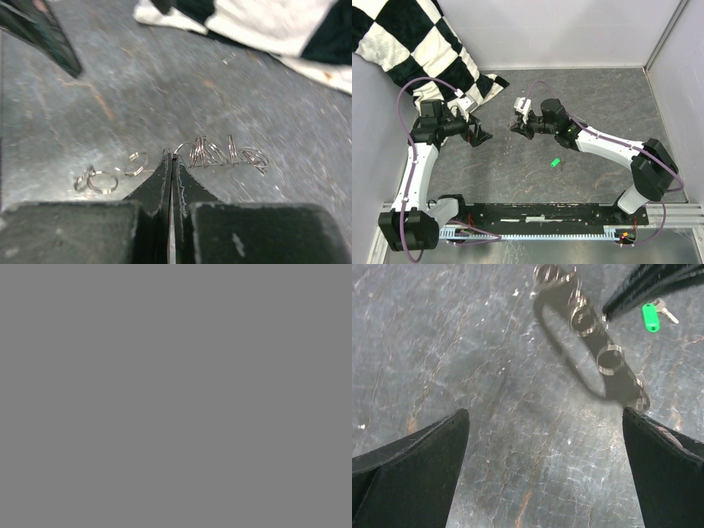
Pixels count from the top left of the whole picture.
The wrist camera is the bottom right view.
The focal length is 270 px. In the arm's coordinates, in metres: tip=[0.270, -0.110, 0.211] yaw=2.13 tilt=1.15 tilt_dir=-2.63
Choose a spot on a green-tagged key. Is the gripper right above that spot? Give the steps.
Green-tagged key: at (649, 316)
Going straight down, the gripper lands at: (529, 436)
Gap right in the picture ~ 0.184 m
Gap up in the picture ~ 0.183 m
Picture right, in the arm's axes = (cos(yaw), sin(yaw)) = (cos(2.13), sin(2.13)) = (-0.531, 0.848)
Picture up, in the arm's axes = (-sin(yaw), cos(yaw)) = (-0.848, -0.531)
Move = gap right * picture right + gap up * picture up = 0.184 * (-0.531, 0.848) + 0.183 * (-0.848, -0.531) = (-0.253, 0.059) m
Target = tip + move = (0.270, -0.110) + (-0.253, 0.059) = (0.017, -0.051) m
Distance to move = sqrt((-0.253)**2 + 0.059**2) = 0.260 m
Lined up (within 0.02 m)? 0.260 >= 0.02, so no
